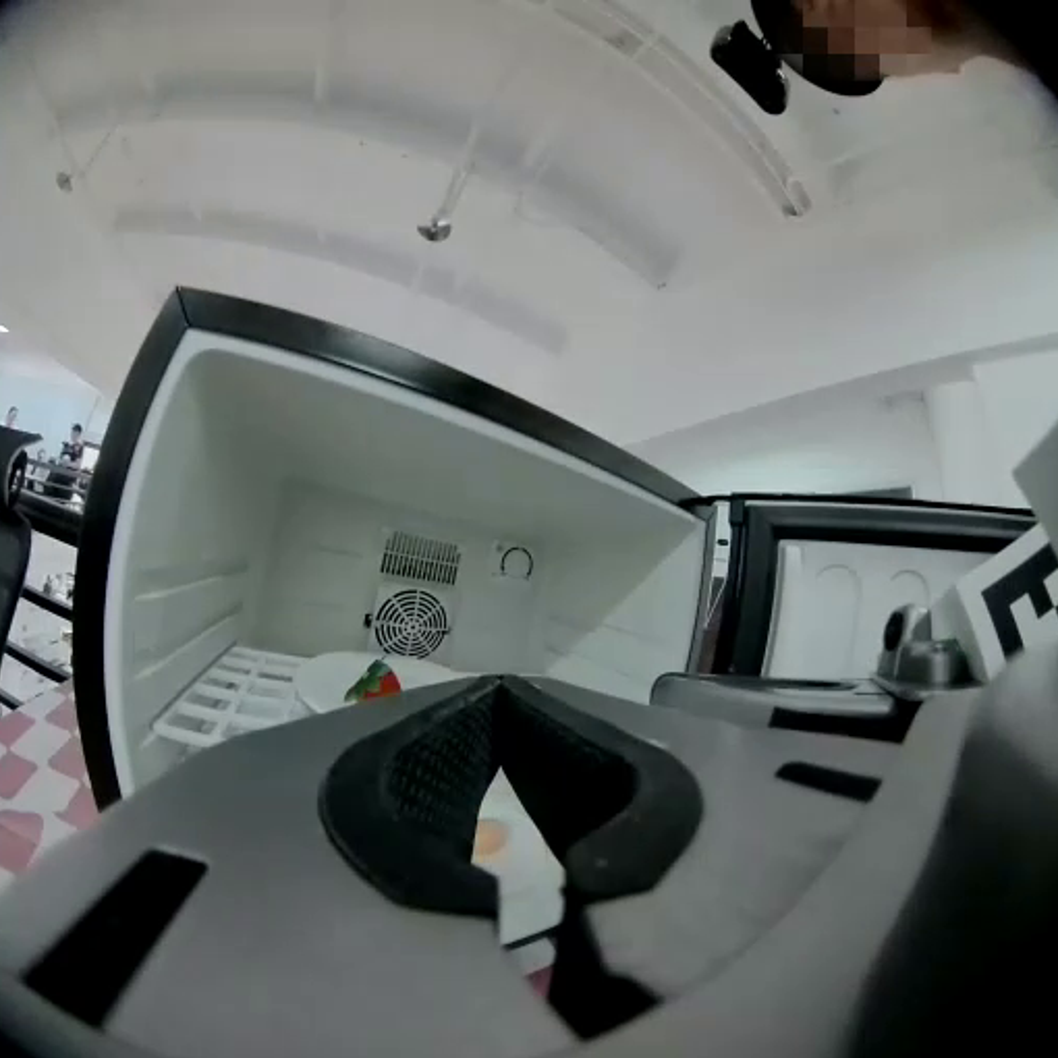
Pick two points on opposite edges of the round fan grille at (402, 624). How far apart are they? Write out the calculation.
Physical span ≈ 7.8 cm
Endpoints: (374, 624), (447, 624)
Span in the image = 447 - 374 = 73 px
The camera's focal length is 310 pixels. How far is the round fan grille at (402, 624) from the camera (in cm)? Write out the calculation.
Distance from the camera = focal length * physical span / span in the image = 310 * 7.8 / 73 = 33.1 cm
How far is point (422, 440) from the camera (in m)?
0.168
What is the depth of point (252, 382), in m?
0.117
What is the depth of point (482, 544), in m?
0.373
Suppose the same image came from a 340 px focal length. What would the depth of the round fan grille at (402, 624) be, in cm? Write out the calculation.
Distance from the camera = focal length * physical span / span in the image = 340 * 7.8 / 73 = 36.3 cm
